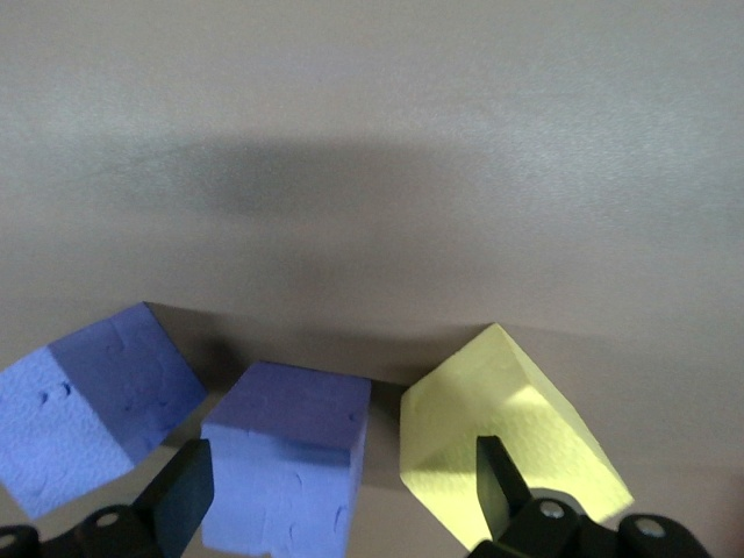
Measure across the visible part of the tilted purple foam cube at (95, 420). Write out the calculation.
True span ≈ 5.8 cm
Opposite edges: (56, 342), (122, 474)
Span in pixels = sqrt((122 - 56)^2 + (474 - 342)^2) = 148 px
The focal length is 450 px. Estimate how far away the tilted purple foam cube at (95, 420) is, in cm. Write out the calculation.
Distance = focal length * true span / span in pixels = 450 * 5.8 / 148 = 17.6 cm
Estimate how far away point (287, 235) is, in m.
0.210
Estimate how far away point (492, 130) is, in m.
0.188
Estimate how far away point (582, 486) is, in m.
0.150
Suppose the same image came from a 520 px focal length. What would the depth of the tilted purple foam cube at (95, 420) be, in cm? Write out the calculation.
Distance = focal length * true span / span in pixels = 520 * 5.8 / 148 = 20.4 cm
